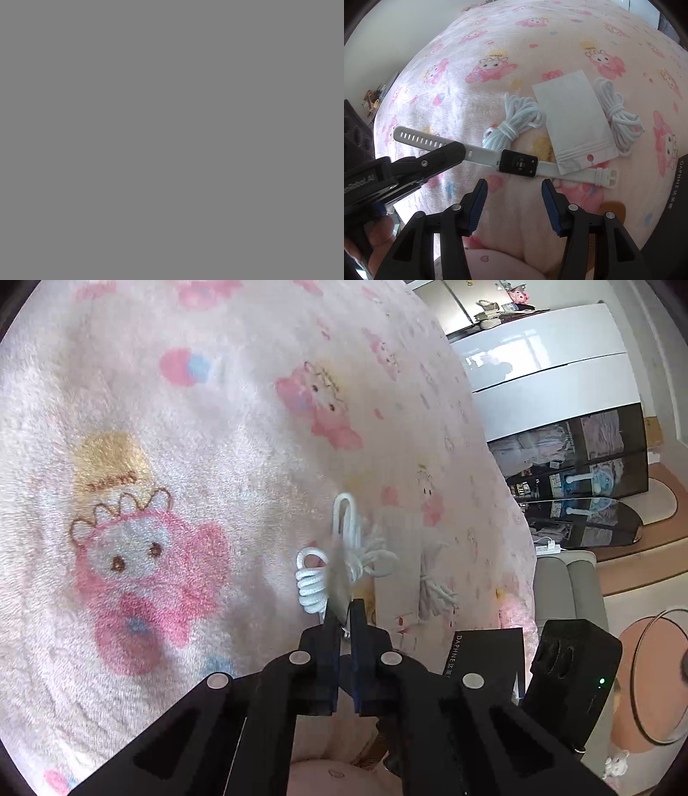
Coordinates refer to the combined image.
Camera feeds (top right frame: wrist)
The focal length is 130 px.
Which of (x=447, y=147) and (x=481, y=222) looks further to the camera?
(x=481, y=222)

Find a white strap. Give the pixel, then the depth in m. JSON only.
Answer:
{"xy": [430, 140], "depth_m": 0.106}

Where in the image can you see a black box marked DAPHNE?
(679, 194)

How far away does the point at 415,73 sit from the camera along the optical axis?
27.9cm

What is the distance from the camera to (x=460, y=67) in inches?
8.56

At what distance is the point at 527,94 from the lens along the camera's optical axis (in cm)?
16.1

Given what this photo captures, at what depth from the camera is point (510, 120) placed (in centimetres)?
15.2

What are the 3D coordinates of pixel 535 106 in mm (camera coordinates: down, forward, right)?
(-47, 149, 25)

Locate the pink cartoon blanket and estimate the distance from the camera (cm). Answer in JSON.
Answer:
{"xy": [495, 43], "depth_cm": 22.1}

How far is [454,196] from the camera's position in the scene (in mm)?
149

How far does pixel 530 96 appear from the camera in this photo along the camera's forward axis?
159 millimetres

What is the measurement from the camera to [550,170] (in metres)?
0.131

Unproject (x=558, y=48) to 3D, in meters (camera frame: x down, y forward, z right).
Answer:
(-0.174, 0.177, 0.079)

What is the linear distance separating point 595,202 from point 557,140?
78 mm

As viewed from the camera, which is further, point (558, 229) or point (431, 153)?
point (431, 153)

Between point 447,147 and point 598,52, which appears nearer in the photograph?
point 447,147

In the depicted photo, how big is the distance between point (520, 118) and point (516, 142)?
2.9 cm

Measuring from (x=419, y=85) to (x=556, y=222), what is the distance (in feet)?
1.245

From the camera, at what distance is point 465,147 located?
11.3 centimetres

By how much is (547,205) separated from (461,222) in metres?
0.064

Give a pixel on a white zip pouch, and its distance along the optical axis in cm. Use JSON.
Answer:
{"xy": [574, 120], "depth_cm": 13.6}
